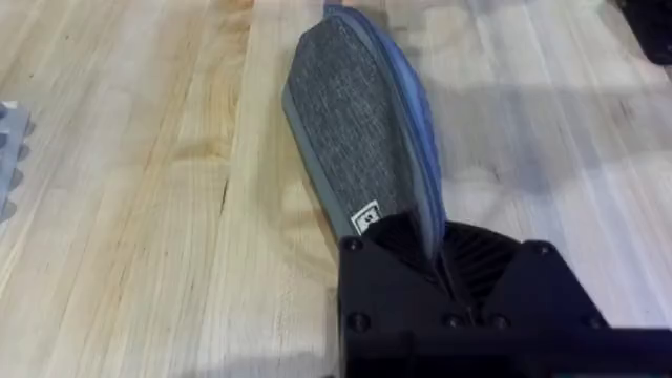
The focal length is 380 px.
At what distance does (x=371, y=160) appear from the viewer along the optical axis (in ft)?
0.697

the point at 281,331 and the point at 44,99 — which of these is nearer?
the point at 281,331

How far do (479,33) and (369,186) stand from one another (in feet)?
0.840

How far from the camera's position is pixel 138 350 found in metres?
0.242

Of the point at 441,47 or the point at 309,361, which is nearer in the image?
the point at 309,361

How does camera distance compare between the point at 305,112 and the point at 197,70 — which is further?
the point at 197,70

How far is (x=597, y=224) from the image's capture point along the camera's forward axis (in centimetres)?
28.2

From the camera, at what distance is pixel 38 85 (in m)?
0.346

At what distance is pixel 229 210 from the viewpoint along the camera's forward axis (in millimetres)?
287

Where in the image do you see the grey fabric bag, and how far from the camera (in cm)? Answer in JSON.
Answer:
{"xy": [357, 147], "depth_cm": 21.9}

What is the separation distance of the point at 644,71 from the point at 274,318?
0.392 meters

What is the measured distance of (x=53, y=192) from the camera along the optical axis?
0.295m

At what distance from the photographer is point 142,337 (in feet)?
0.806

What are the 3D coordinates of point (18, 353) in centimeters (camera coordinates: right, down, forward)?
(-19.9, 10.1, 24.2)

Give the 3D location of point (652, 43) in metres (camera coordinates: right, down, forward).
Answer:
(0.301, -0.141, 0.360)

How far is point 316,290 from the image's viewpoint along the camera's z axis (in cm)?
26.0

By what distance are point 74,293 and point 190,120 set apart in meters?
0.157

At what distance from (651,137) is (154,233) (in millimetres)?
404
